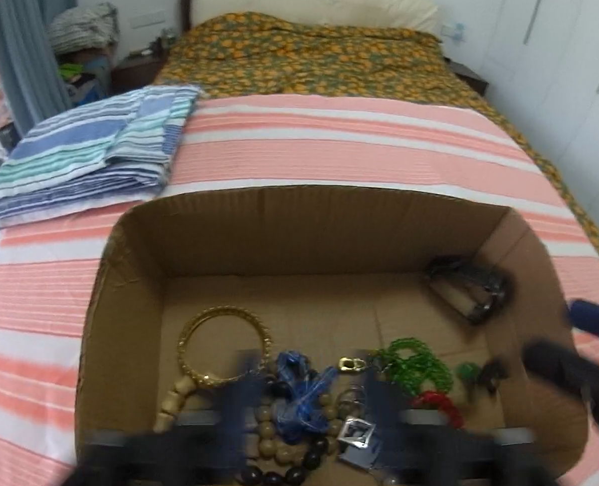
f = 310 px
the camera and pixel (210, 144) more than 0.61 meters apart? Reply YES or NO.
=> NO
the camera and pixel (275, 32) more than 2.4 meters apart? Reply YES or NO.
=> NO
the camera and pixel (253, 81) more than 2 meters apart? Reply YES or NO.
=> NO
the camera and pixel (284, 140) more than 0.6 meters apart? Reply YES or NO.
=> NO
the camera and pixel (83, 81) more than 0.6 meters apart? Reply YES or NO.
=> YES
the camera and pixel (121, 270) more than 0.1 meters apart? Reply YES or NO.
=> YES
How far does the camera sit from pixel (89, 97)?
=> 1.4 meters
